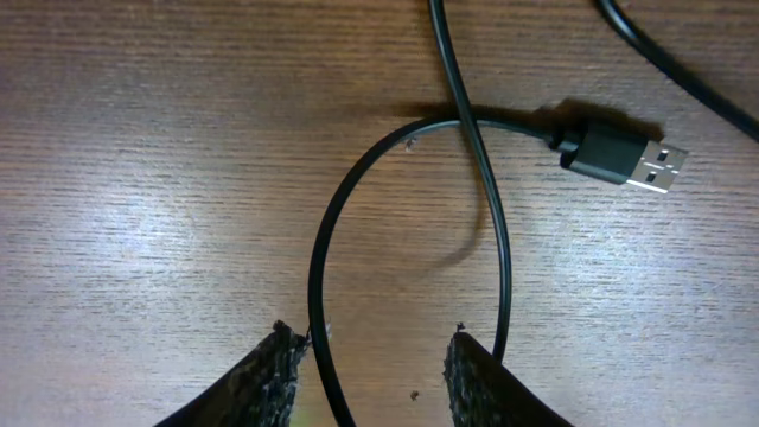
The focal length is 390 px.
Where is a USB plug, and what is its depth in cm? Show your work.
Pixel: (612, 154)
Opposite edges: (609, 182), (625, 131)
Size in pixels = √((625 - 609)² + (182 - 131)²) = 53 px
Actual size ≈ 1.4 cm
Depth = focal length × actual size / size in pixels = 390 × 1.4 / 53 = 10.3 cm
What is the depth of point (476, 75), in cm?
10.1
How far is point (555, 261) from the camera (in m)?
0.132
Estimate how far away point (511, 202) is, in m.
0.121
